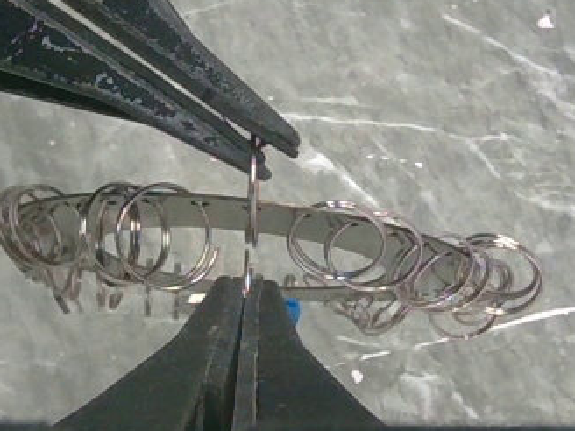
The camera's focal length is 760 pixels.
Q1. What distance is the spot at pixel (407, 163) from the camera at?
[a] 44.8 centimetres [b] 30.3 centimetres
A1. a

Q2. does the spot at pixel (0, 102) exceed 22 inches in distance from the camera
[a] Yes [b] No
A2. b

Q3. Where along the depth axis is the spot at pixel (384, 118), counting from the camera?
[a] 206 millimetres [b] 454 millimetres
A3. b

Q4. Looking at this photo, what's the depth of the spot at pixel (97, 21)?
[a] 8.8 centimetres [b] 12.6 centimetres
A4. b

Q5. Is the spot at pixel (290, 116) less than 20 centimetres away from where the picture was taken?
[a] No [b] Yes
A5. a

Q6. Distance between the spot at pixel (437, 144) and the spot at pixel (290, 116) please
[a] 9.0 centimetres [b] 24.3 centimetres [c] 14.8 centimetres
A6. a

